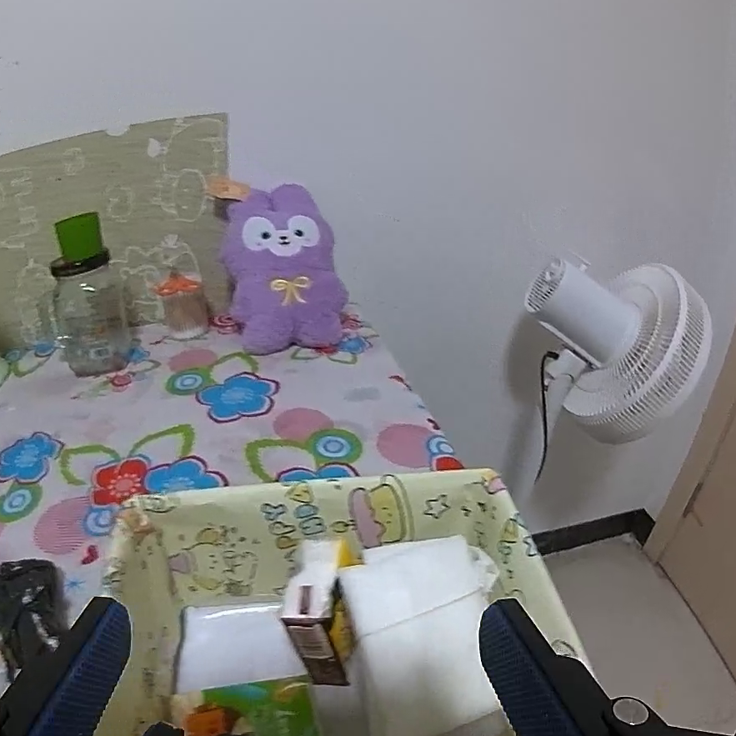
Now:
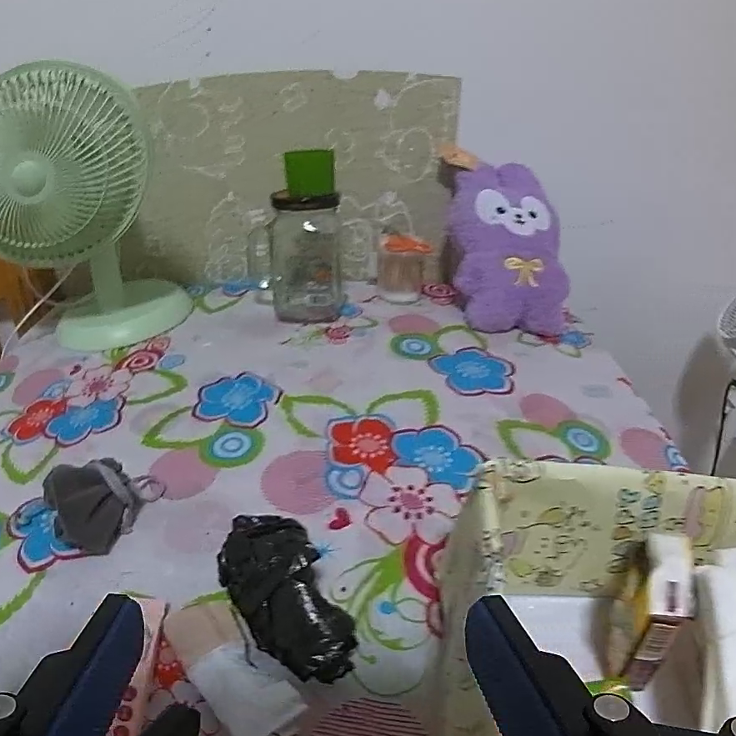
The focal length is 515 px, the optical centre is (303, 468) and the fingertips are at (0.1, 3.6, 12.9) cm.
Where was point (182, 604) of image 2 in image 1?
out of view
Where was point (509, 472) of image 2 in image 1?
[148, 505]
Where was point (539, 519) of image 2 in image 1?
[198, 540]
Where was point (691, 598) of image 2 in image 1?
[328, 600]
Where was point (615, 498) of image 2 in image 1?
[260, 513]
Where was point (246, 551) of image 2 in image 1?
[1, 591]
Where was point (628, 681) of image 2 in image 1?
[315, 678]
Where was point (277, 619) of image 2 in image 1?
[22, 644]
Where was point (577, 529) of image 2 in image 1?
[238, 544]
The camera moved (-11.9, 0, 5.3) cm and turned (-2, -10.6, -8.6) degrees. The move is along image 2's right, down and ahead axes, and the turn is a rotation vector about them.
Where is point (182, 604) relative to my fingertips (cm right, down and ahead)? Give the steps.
Same point in image 1: out of view, so can't triangulate
Depth by eye ≈ 27.8 cm
Right of the camera ≈ -6.8 cm
Down from the camera ≈ 7.7 cm
From the fingertips = (right, down, depth) - fingertips = (-6.8, 7.7, 27.8) - (0.1, 3.6, 12.9) = (-6.9, 4.1, 14.9) cm
Would the fingertips close on that exact spot? no
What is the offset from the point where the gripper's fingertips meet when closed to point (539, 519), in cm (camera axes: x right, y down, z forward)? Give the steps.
Same point in image 1: (198, 540)
Lens distortion: too large to triangulate
Depth by eye ≈ 21.9 cm
Right of the camera ≈ 10.9 cm
Down from the camera ≈ 2.4 cm
From the fingertips = (right, down, depth) - fingertips = (10.9, 2.4, 21.9) - (0.1, 3.6, 12.9) = (10.8, -1.2, 9.0) cm
Would the fingertips close on that exact spot? no
